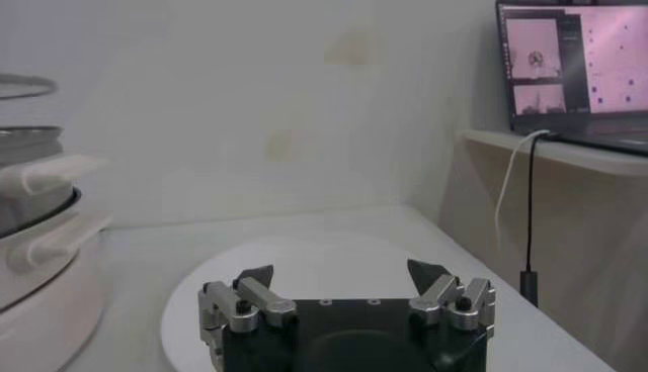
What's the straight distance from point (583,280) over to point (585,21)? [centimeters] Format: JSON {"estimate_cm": 58.7}
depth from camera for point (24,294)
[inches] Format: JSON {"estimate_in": 11.1}
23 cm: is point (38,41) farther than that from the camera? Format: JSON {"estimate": true}
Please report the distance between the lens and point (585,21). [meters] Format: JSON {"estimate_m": 0.672}
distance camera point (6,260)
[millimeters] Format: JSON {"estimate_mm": 260}
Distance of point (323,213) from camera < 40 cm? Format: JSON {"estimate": false}
